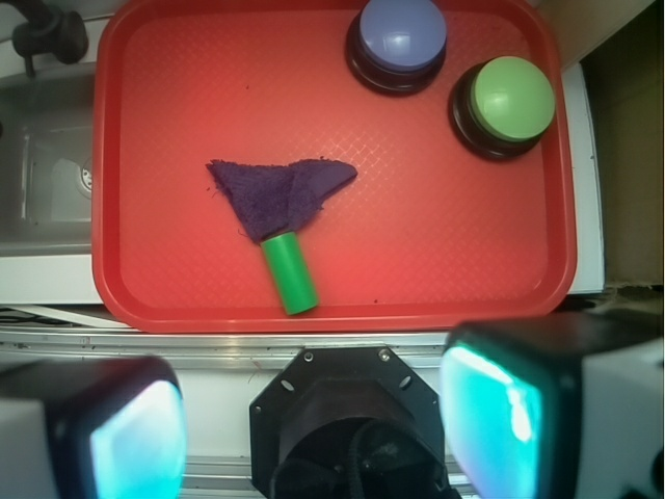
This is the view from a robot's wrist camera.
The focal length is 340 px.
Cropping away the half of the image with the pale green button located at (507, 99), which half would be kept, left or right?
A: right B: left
B
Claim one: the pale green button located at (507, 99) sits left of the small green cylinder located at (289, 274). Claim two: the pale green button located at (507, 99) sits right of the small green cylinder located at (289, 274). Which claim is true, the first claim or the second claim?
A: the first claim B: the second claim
B
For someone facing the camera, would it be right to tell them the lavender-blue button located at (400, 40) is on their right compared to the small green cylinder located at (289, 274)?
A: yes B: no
B
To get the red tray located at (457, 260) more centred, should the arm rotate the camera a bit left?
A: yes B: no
B
